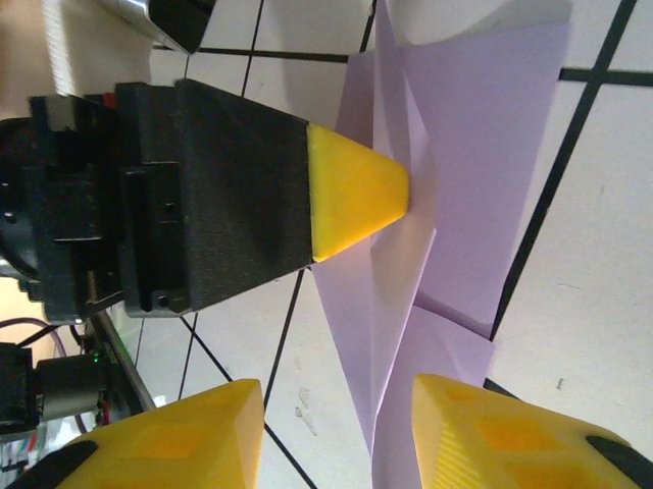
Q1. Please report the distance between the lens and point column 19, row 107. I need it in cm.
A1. Approximately 55.7 cm.

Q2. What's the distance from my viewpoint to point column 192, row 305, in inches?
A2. Approximately 3.9 in.

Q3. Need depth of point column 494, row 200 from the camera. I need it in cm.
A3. Approximately 13.5 cm.

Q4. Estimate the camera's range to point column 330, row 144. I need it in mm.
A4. Approximately 100 mm.

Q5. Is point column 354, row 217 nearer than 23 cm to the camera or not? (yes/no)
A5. Yes.

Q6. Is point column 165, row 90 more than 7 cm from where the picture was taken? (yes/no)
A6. Yes.

